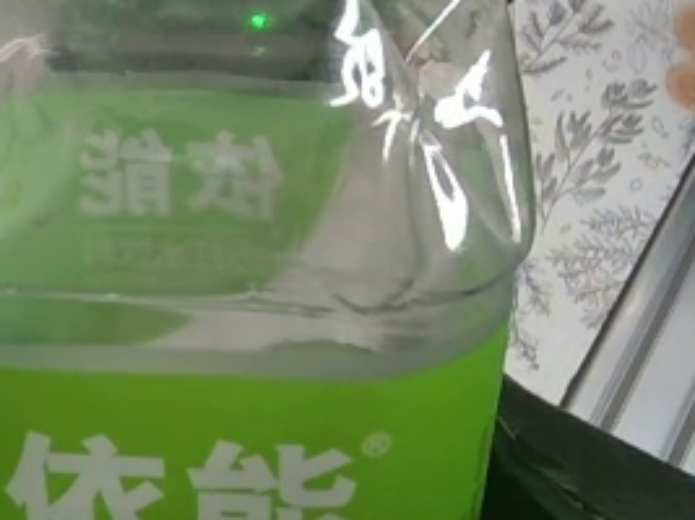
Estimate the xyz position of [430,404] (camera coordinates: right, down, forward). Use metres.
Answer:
(0.006, 0.011, 0.078)

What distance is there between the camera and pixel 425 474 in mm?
81

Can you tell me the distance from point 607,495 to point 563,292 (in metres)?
0.380

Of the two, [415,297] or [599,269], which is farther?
[599,269]

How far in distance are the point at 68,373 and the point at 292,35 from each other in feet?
0.093

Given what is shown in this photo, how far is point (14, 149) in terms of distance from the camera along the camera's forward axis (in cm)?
6.8

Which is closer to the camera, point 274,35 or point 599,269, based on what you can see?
point 274,35

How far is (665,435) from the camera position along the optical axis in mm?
443

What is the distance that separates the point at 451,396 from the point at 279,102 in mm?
26

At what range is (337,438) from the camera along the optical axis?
0.075 metres

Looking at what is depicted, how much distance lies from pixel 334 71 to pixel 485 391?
29mm

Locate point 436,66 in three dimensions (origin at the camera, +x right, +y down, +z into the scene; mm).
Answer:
(6, -15, 77)

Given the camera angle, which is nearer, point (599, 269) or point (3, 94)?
point (3, 94)

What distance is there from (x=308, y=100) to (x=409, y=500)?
32mm

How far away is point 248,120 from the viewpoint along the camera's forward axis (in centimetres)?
6.9

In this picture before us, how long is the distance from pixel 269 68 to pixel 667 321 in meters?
0.425

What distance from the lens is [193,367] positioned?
71 millimetres

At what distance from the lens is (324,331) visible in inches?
2.84

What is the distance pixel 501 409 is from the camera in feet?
0.359

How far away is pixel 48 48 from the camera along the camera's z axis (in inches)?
2.73

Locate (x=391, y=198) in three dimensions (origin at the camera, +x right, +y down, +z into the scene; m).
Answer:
(0.003, -0.004, 0.073)
